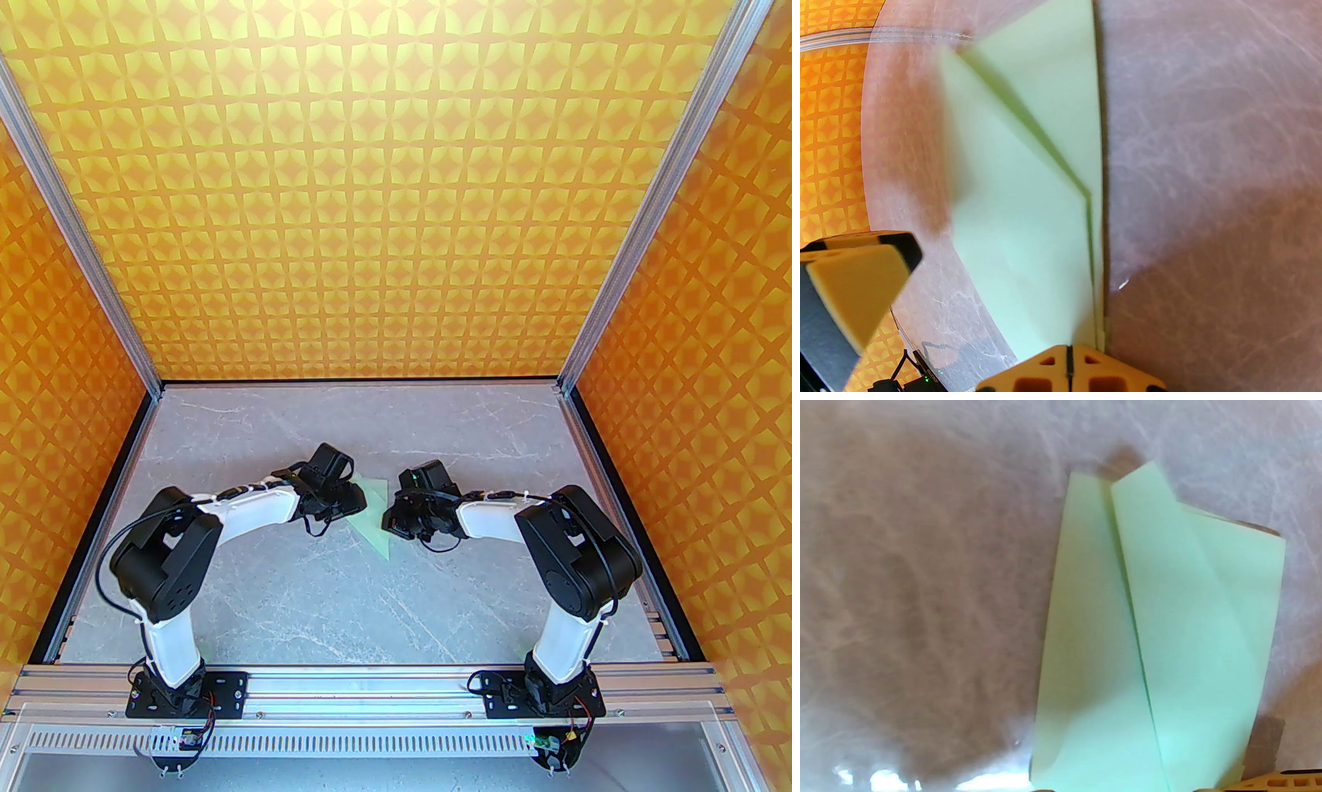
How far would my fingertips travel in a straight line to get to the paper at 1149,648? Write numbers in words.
five centimetres
